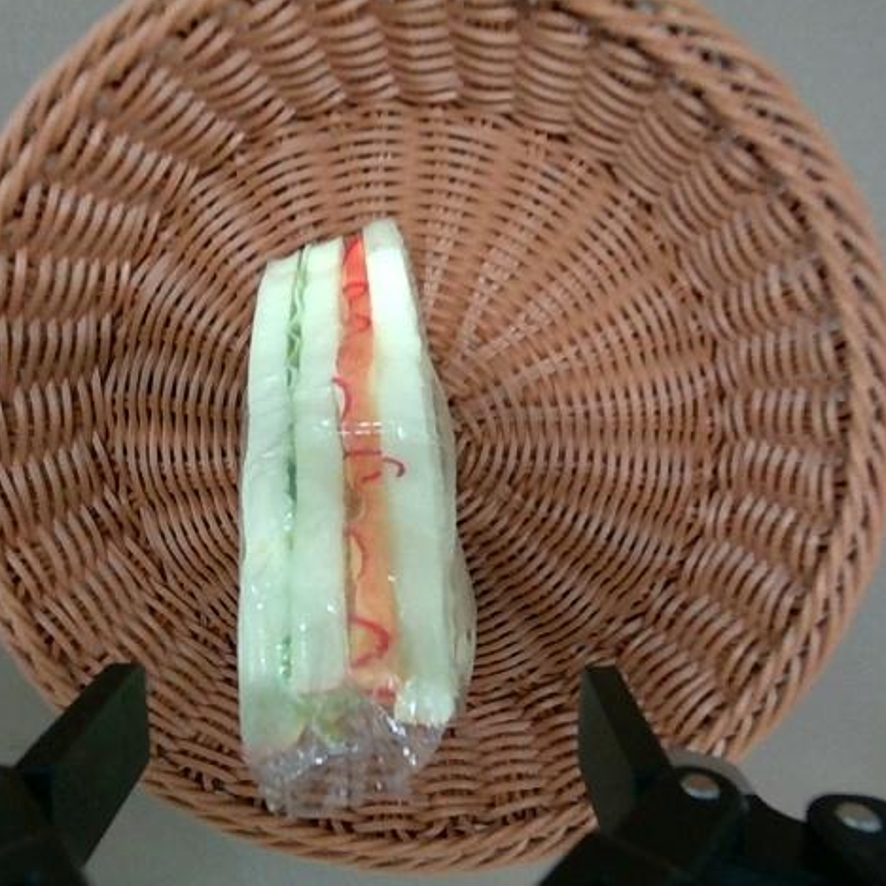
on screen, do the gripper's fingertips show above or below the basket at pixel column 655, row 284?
below

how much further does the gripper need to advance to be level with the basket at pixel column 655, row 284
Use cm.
9.7 cm

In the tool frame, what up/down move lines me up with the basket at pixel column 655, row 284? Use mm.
90 mm up

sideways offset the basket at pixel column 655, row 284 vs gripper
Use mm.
90 mm right

